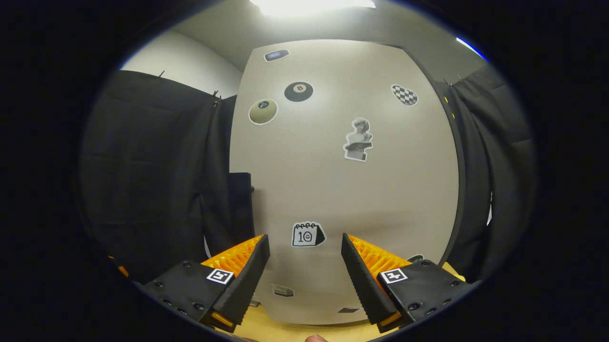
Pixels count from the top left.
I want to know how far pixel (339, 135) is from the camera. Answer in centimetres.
17.0
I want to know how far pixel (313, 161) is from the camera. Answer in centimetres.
17.3
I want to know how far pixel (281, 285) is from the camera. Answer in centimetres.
16.5
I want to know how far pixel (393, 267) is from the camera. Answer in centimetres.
7.4
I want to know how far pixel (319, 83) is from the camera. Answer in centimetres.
18.2
